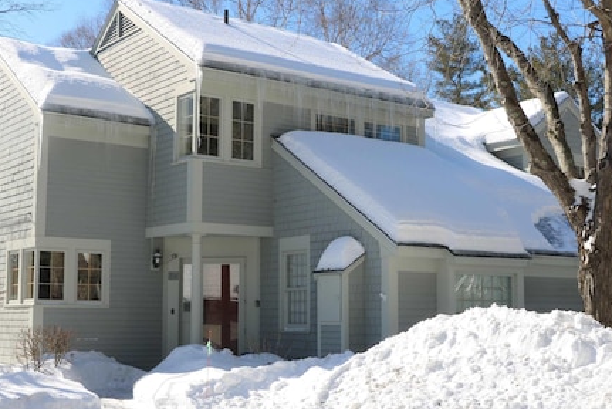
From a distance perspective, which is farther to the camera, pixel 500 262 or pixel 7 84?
pixel 7 84

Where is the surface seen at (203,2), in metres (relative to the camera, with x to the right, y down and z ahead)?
(-4.18, -8.28, 36.04)

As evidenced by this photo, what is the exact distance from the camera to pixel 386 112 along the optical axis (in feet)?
65.1

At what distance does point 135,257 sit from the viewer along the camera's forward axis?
705 inches

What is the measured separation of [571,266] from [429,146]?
5447 mm

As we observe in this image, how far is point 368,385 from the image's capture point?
34.3 feet

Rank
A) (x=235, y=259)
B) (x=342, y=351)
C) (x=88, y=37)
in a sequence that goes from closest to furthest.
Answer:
(x=342, y=351) → (x=235, y=259) → (x=88, y=37)

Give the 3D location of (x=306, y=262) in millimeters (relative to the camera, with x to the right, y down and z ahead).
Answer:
(-2, 1082, 16613)

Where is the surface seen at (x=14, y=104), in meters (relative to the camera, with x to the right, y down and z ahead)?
(-6.21, -2.14, 18.61)

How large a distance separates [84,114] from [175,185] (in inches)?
89.0

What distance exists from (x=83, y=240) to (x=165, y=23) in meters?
4.79

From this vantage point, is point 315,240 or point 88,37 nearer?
point 315,240

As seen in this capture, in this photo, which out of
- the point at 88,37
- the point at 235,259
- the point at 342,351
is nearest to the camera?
the point at 342,351

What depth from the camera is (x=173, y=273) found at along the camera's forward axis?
59.4ft

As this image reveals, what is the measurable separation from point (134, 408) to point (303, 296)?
4705 mm

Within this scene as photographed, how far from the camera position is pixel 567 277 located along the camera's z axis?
1812 cm

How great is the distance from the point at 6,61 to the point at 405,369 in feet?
41.5

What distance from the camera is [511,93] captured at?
13.2 meters

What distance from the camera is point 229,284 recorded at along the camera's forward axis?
17.9 meters

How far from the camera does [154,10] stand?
18.8 meters

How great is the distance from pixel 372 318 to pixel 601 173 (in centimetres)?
472

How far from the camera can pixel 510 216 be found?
18.2 meters
